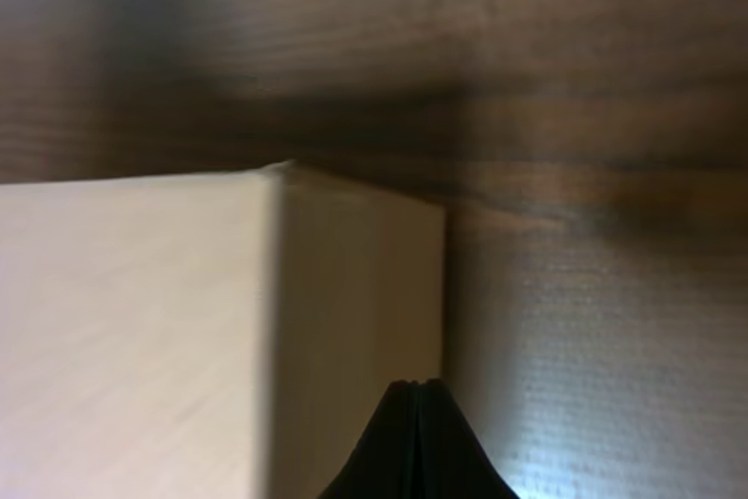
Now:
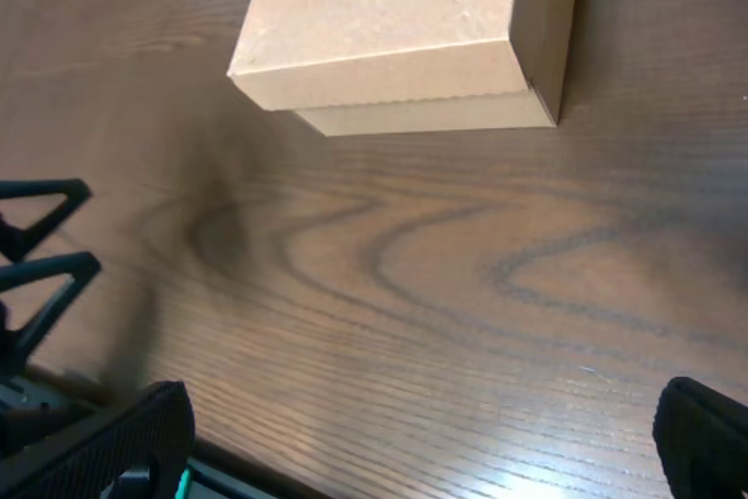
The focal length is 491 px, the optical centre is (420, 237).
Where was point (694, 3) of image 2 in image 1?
[649, 371]
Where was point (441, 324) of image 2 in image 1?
out of view
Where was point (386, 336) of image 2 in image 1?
out of view
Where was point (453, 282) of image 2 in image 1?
out of view
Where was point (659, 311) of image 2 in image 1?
out of view
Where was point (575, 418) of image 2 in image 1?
out of view
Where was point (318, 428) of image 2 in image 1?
out of view
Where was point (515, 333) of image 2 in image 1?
out of view
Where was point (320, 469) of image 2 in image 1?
out of view
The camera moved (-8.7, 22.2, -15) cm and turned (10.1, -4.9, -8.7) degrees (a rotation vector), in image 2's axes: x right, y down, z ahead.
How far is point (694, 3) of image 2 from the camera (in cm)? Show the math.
Match in image 1: (649, 371)
Lens distortion: small
Without the rotation = (649, 371) rotated by (-10.1, 4.9, 8.7) degrees = (689, 520)
Disparity in y = 520 − 3 = 517 px
Pixels from centre = 520 − 237 = 283 px
Depth = (focal length × move down − pixels from centre × move ahead) ÷ disparity = (491 × 22.2 − 283 × (-15)) ÷ 517 = (10900.2 − (-4245)) ÷ 517 = 15145.2 ÷ 517 = 29.3 cm
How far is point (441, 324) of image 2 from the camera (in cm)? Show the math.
Match in image 1: out of view, so can't triangulate
Estimated depth ≈ 31.1 cm
